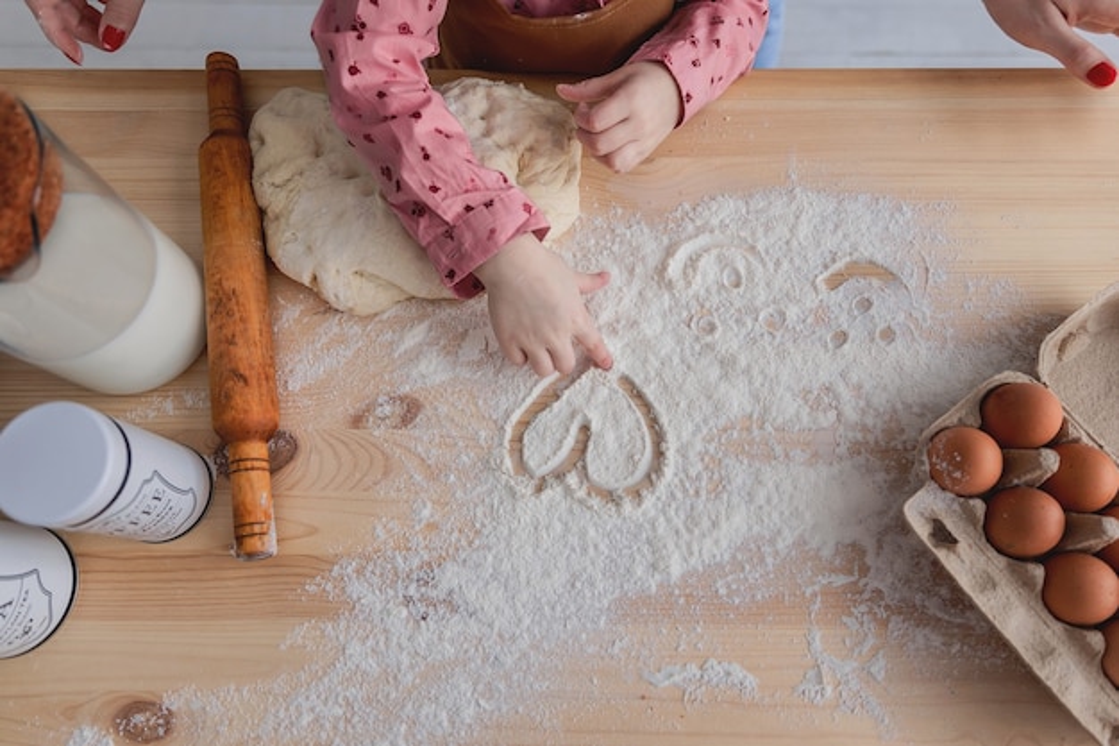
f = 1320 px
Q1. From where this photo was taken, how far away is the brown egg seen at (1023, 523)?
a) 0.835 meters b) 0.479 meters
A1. a)

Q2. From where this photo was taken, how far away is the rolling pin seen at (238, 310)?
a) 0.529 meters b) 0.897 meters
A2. b)

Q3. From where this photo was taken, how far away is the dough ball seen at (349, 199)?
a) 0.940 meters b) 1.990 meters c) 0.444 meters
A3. a)

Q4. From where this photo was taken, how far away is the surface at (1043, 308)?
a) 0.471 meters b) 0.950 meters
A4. b)

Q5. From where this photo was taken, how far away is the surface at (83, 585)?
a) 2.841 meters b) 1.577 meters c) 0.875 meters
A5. c)

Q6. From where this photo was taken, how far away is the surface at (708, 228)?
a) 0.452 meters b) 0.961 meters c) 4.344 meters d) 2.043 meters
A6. b)

